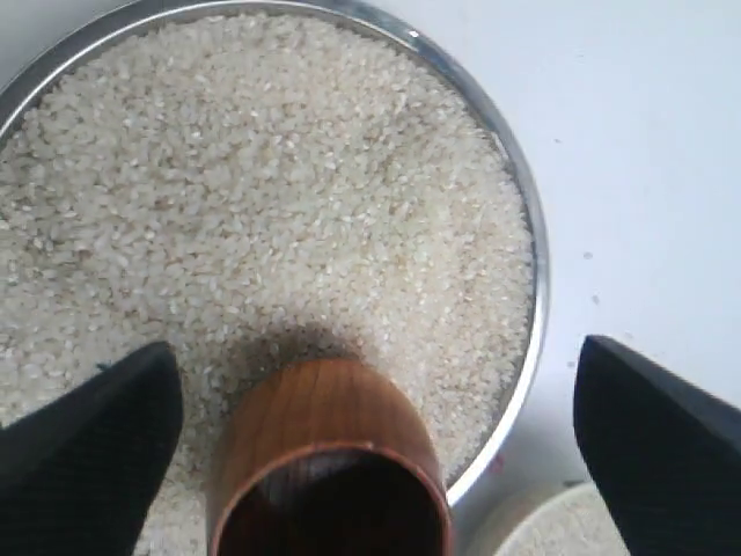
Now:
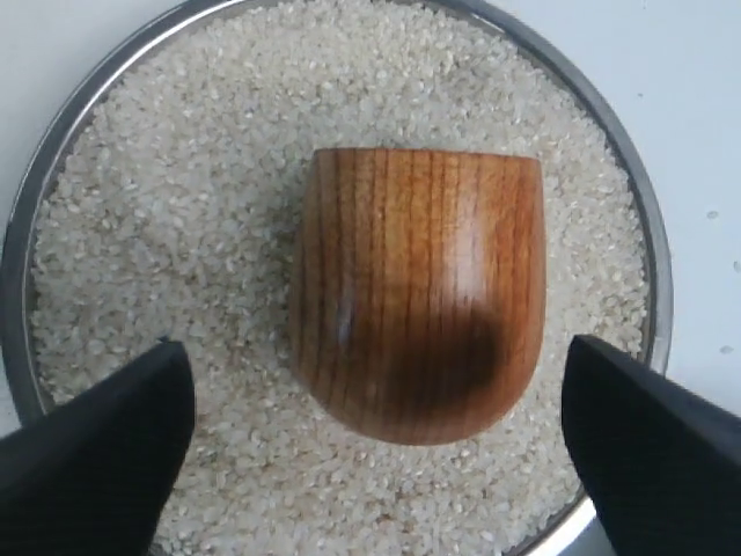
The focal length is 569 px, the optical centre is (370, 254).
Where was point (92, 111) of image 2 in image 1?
[23, 115]
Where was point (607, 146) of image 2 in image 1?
[521, 211]
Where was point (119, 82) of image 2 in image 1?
[55, 85]
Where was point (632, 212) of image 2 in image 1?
[528, 269]
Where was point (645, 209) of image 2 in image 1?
[538, 270]
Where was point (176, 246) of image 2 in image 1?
[118, 282]
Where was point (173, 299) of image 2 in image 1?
[113, 332]
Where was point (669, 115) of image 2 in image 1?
[575, 162]
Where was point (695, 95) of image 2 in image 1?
[600, 146]
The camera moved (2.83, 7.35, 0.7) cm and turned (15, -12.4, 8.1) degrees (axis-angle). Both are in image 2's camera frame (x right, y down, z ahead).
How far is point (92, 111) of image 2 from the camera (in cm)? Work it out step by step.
Same point in image 1: (23, 115)
Lens distortion: small
Without the rotation = (23, 115) rotated by (-15, 12.4, -8.1) degrees = (175, 309)
Parallax in y = 309 - 111 = 198 px
Pixels from centre = 309 - 254 = 55 px
Depth = (focal length × move down - pixels from centre × move ahead) / parallax = (569 × 7.35 - 55 × 0.7) / 198 = (4182.15 - 38.5) / 198 = 4143.65 / 198 = 20.9 cm
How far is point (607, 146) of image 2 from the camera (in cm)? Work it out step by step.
Same point in image 1: (521, 211)
Lens distortion: small
Without the rotation = (521, 211) rotated by (-15, 12.4, -8.1) degrees = (668, 332)
Parallax in y = 332 - 146 = 186 px
Pixels from centre = 332 - 254 = 78 px
Depth = (focal length × move down - pixels from centre × move ahead) / parallax = (569 × 7.35 - 78 × 0.7) / 186 = (4182.15 - 54.6) / 186 = 4127.55 / 186 = 22.2 cm
